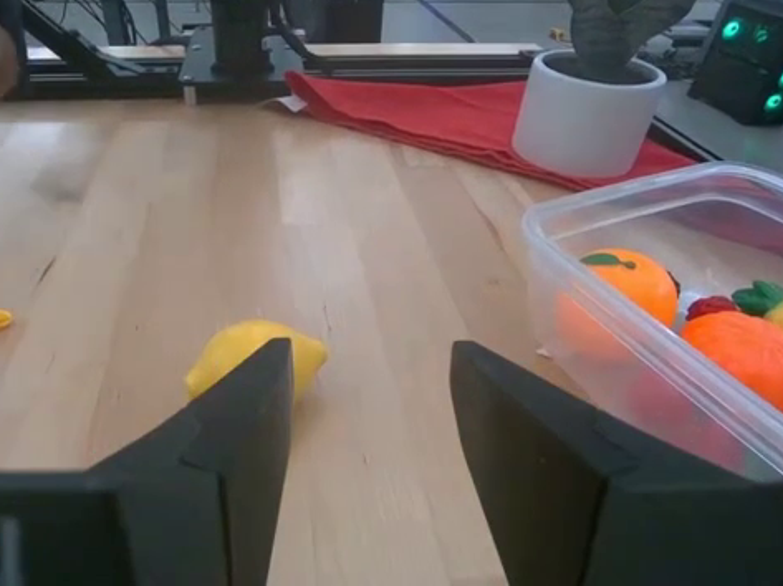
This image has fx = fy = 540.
Seen from the reverse side of a transparent slide of this photo, which side of the yellow lemon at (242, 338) is the tupperware on: left or right?
Left
If you packed items into a bag while scanning the picture left to right, would the yellow lemon go in after the tupperware?
No
